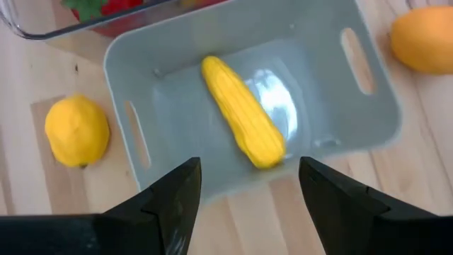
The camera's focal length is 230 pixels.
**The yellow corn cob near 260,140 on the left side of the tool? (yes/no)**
No.

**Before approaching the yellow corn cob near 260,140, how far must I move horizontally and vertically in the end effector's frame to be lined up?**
0.7 inches to the right, 0.9 inches down.

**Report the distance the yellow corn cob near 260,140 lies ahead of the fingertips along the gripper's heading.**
3.5 inches.

